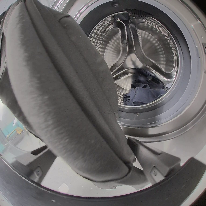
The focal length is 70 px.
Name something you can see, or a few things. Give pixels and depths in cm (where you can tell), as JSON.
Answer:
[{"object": "dark navy garment", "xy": [143, 95], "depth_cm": 26.5}, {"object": "dark grey garment", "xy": [57, 93]}]

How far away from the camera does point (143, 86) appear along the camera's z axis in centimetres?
36.4

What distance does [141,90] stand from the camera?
0.898 ft

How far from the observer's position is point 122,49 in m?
0.311

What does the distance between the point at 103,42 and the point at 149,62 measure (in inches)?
11.07

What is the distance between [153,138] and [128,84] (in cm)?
34.6

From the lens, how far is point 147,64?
0.303m

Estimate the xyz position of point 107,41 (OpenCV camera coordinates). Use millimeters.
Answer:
(35, -365, 336)

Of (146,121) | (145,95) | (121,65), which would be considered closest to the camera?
(146,121)

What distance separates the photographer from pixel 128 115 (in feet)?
0.727

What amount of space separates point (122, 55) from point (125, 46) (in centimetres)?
5.3

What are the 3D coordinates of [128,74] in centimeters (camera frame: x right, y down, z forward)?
(15.6, -17.1, 39.2)

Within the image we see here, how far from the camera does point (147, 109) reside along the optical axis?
202mm

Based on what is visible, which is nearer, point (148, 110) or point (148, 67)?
point (148, 110)

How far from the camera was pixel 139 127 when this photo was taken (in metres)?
0.178

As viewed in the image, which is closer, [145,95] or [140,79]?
[145,95]

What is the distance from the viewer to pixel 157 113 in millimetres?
150

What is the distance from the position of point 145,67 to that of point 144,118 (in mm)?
296
